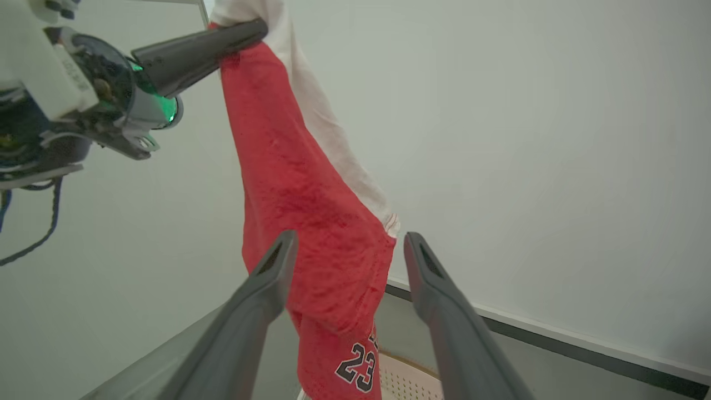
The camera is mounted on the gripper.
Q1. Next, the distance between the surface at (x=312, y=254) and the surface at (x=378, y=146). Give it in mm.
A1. I get 536mm.

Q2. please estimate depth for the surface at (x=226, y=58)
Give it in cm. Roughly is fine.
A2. Roughly 18cm.

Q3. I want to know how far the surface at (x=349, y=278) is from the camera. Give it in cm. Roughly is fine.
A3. About 19cm from the camera.

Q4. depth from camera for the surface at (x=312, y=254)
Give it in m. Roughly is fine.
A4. It's about 0.19m away.

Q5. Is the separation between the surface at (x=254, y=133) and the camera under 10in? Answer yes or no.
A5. yes

